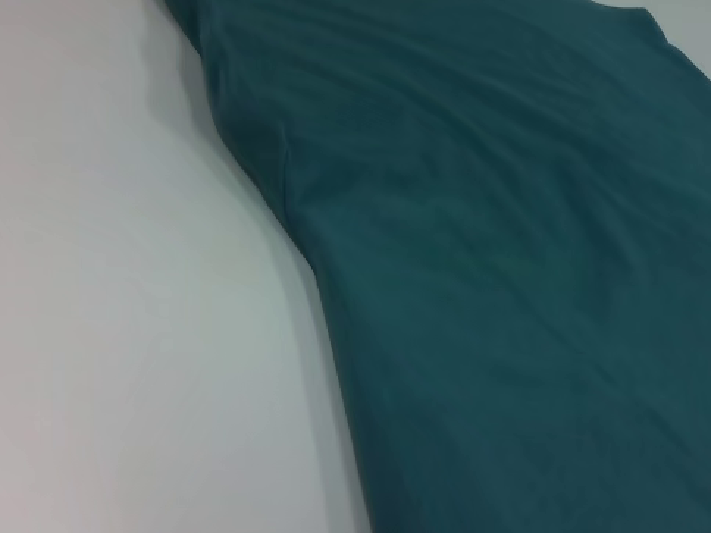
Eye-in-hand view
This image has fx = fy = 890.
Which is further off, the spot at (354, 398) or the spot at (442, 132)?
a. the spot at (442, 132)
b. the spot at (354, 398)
a
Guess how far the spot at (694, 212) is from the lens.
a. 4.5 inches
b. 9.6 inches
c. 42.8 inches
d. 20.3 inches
d
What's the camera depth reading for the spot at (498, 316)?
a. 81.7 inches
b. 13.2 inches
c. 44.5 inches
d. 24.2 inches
b
